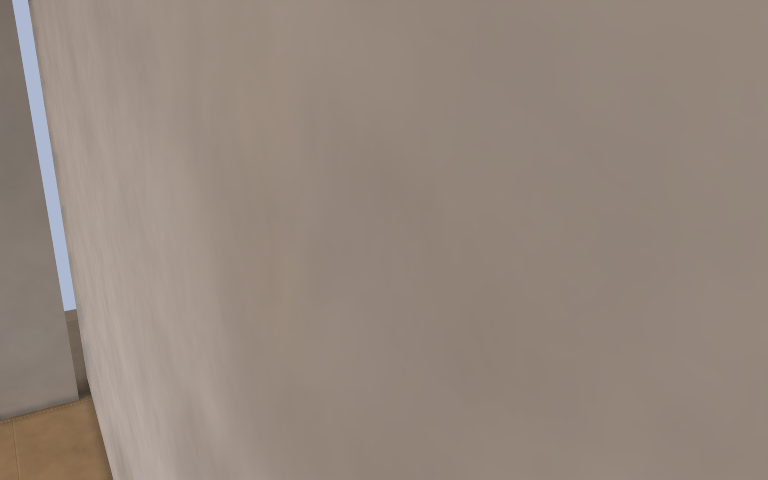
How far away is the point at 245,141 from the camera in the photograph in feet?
1.45

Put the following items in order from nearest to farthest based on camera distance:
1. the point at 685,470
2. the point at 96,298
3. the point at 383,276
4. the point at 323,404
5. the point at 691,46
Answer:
the point at 691,46 < the point at 685,470 < the point at 383,276 < the point at 323,404 < the point at 96,298

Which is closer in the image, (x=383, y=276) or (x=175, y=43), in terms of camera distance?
(x=383, y=276)

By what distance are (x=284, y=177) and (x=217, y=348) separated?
28.1 centimetres

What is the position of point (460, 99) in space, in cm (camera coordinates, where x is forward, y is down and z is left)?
(23.0, -4.9, -2.6)

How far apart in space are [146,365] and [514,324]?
3.198 ft

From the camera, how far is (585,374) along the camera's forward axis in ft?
0.65

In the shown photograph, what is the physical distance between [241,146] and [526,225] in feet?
0.94

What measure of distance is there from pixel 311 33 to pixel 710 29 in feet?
0.71

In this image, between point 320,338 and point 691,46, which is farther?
point 320,338

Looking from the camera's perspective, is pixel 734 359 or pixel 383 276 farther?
pixel 383 276

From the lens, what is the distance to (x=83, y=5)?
1.02 metres

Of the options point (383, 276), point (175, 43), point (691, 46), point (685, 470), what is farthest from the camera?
point (175, 43)

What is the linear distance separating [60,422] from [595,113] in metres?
2.92

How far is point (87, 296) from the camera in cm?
202.3

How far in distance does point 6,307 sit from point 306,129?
250.8 cm

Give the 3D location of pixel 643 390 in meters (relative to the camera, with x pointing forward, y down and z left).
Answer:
(0.180, 0.041, -0.070)

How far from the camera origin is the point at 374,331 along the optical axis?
31.9 cm

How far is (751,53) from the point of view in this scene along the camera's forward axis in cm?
13.9

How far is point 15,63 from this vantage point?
2097 mm

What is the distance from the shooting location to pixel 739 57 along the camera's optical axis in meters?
0.14

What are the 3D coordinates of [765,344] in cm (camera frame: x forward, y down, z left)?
(14.7, 2.3, -8.5)

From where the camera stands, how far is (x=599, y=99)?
17.7cm
